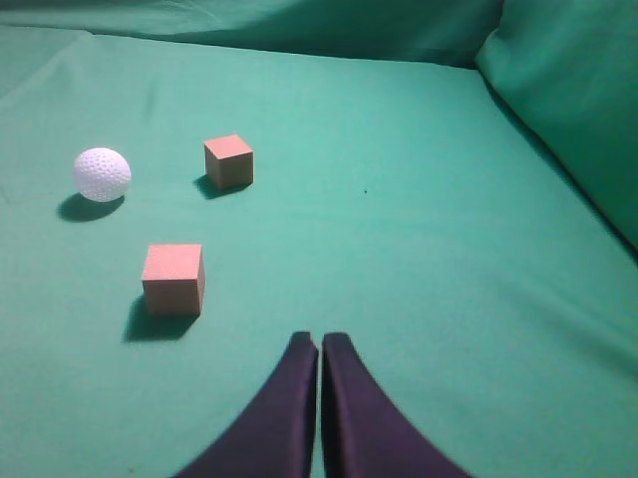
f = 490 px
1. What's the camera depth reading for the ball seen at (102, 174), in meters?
0.354 m
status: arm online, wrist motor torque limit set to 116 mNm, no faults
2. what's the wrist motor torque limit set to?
The wrist motor torque limit is set to 116 mNm.
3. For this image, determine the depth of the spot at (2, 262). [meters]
0.317 m
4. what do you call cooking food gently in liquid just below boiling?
simmering
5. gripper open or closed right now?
looks closed, or nearly so
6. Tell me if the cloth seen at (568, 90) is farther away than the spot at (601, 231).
Yes
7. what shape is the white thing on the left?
round, like a ball
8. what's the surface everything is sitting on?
a green cloth-like surface
